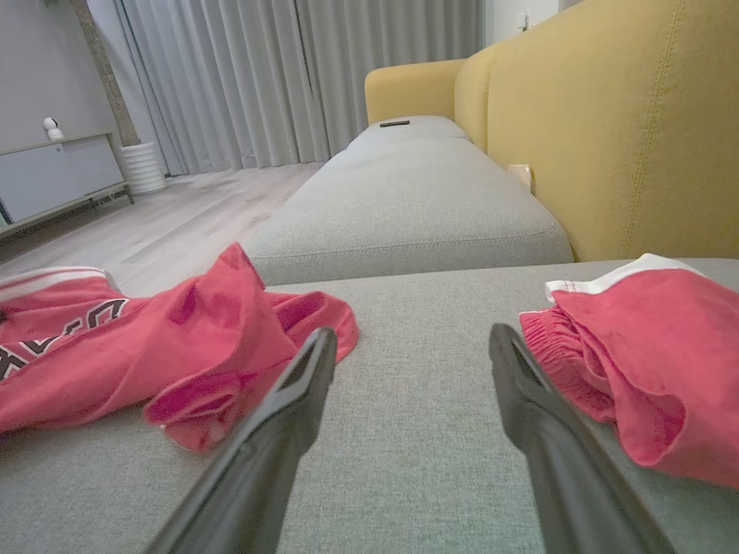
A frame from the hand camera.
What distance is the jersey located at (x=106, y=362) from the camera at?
0.24 m
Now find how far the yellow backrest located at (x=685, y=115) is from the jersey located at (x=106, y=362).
0.61 m
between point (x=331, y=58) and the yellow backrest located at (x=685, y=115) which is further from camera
point (x=331, y=58)
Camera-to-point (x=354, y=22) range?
3.26 m
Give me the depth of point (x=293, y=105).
3.57 m
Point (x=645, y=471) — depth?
0.15 m
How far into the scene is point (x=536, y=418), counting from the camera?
0.07 m
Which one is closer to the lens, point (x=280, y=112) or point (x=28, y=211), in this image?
point (x=28, y=211)
